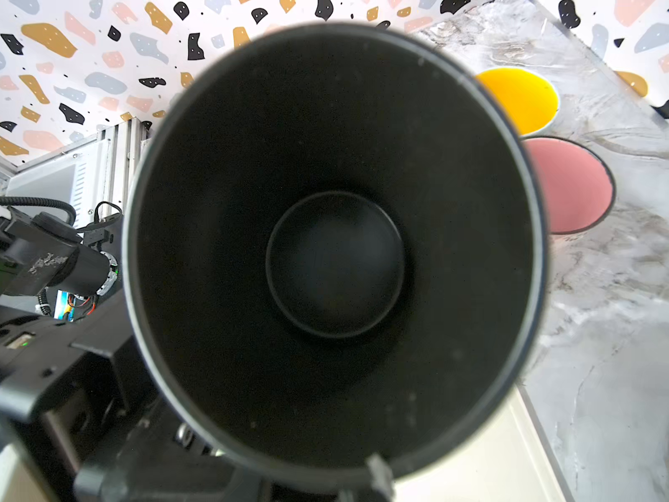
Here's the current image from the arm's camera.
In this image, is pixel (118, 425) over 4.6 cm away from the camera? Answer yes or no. Yes
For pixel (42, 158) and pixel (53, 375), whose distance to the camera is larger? pixel (42, 158)
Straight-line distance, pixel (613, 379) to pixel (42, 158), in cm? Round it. 93
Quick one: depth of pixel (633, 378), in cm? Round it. 29
